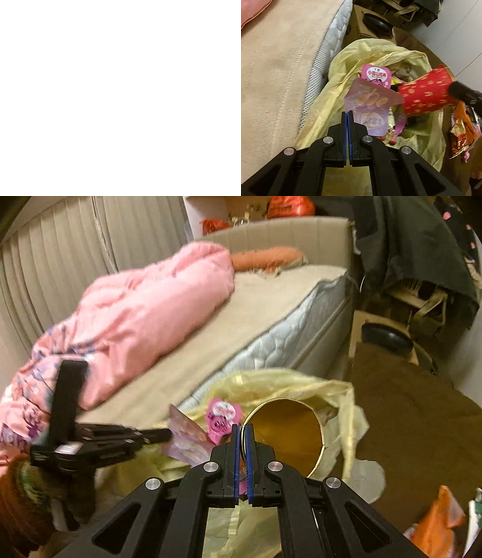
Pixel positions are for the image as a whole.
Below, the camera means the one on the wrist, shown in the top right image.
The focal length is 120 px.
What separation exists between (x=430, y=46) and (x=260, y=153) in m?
1.43

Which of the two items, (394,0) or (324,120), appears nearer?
(324,120)

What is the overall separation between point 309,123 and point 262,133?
0.05 meters

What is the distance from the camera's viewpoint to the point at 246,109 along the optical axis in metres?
0.09

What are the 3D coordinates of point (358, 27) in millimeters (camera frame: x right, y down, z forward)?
(-7, -409, 640)

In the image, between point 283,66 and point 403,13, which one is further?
point 403,13

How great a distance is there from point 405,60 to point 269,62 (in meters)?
0.26

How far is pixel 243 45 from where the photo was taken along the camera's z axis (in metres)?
0.10

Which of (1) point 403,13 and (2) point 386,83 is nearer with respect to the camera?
(2) point 386,83

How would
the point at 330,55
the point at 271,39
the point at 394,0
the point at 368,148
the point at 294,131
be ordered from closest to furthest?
1. the point at 368,148
2. the point at 294,131
3. the point at 271,39
4. the point at 330,55
5. the point at 394,0

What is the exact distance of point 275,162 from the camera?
0.160 ft

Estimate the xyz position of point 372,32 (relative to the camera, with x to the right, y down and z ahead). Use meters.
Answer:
(0.076, -0.394, 0.677)

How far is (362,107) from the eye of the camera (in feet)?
0.44

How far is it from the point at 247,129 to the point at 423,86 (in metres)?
0.22

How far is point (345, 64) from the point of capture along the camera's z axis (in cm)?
18.0

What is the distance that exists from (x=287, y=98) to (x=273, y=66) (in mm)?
47

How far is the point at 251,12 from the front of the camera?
10.0cm

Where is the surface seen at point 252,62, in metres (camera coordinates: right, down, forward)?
(-0.137, -0.041, 0.105)

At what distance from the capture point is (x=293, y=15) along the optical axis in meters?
0.18

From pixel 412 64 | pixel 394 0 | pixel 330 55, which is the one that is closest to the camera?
pixel 330 55

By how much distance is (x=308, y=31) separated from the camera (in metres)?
0.17

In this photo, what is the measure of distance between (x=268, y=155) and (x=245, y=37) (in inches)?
6.98

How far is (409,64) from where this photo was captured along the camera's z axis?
26.9 centimetres
